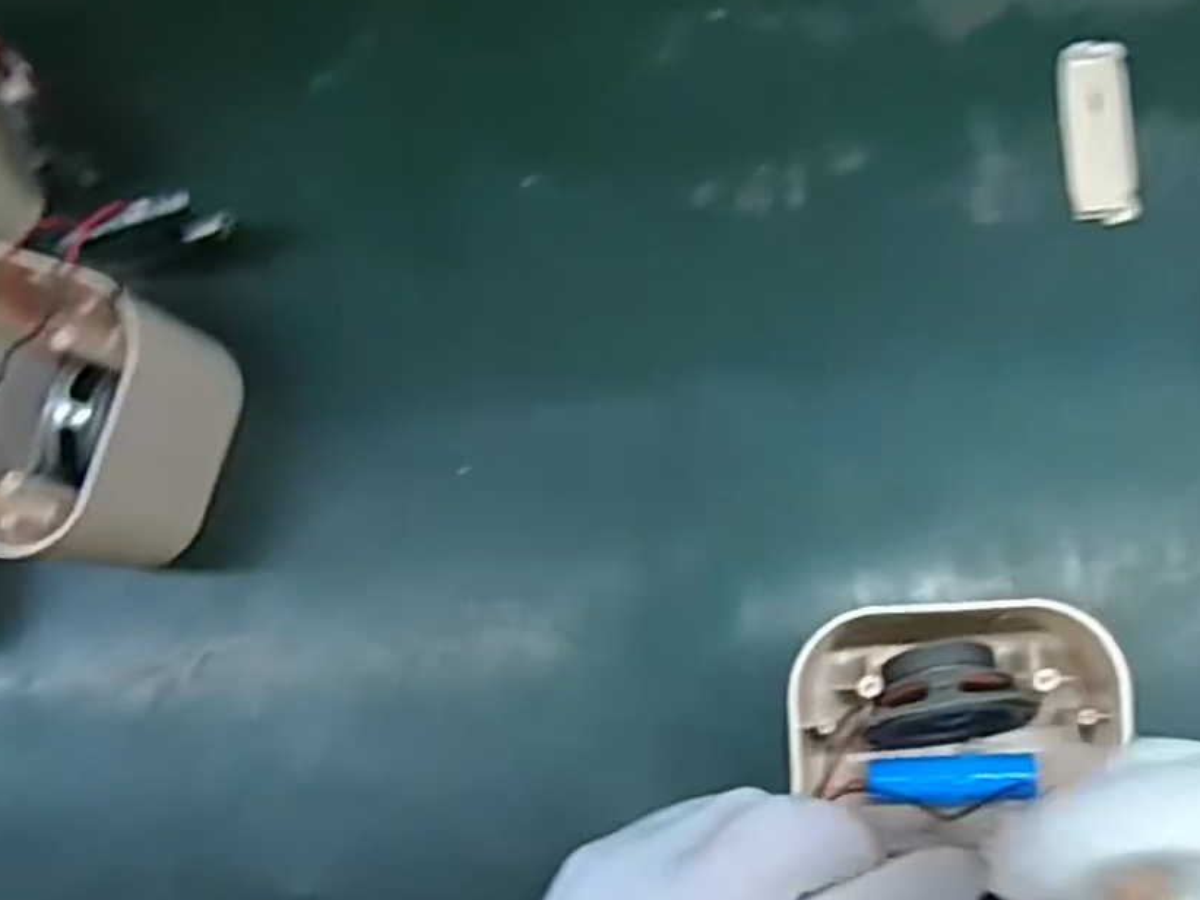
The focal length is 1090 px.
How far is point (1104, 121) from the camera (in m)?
0.35
